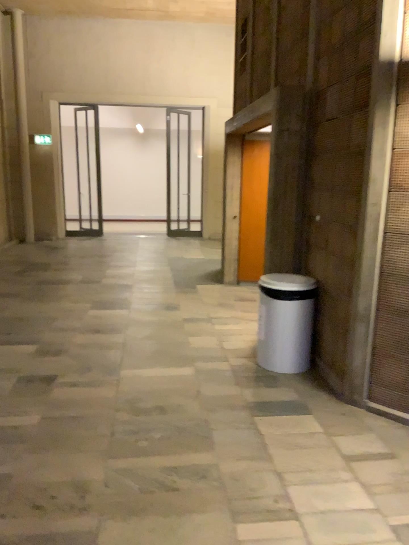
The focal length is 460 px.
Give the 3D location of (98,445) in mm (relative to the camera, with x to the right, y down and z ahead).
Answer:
(-603, 1018, 2607)

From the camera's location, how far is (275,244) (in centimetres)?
400

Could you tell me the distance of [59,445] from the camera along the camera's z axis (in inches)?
102

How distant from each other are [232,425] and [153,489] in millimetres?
740

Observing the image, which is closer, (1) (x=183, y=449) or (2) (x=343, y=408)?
(1) (x=183, y=449)

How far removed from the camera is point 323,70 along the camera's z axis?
3602 mm

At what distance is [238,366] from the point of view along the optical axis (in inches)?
147

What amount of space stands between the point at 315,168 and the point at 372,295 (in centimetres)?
134

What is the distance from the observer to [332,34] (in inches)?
136

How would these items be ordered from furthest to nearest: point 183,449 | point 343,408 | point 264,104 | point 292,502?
point 264,104
point 343,408
point 183,449
point 292,502

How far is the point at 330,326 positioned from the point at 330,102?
170 centimetres

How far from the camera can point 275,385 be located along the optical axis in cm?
341

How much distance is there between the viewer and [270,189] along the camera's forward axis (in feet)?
12.9

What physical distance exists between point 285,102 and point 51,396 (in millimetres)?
2922

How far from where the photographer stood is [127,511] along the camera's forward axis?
210 cm

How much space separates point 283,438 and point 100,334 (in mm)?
2240

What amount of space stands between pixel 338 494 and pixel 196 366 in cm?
167

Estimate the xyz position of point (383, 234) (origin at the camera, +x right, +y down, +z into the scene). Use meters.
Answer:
(1.13, -0.20, 2.87)

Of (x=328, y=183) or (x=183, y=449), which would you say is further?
(x=328, y=183)

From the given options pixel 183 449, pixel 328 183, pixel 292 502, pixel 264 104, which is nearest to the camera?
pixel 292 502

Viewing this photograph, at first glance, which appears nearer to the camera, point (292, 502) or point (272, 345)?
point (292, 502)

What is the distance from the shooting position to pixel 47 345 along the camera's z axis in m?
4.09

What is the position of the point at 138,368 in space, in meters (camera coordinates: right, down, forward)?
(-0.52, 0.81, 3.65)
